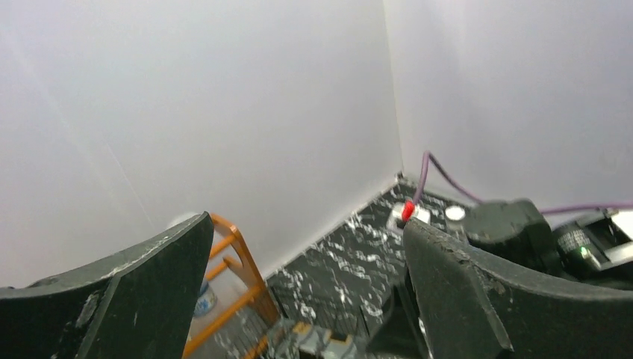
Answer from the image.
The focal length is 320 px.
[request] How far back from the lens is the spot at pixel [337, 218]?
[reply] 101.7 cm
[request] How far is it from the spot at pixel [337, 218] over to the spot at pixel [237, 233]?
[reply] 49.6 cm
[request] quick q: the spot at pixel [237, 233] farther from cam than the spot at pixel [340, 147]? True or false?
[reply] false
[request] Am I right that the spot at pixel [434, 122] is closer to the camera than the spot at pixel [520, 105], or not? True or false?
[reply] false
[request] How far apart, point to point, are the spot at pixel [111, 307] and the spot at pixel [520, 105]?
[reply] 85.1 cm
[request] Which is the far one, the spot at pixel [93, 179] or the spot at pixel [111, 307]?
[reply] the spot at pixel [93, 179]
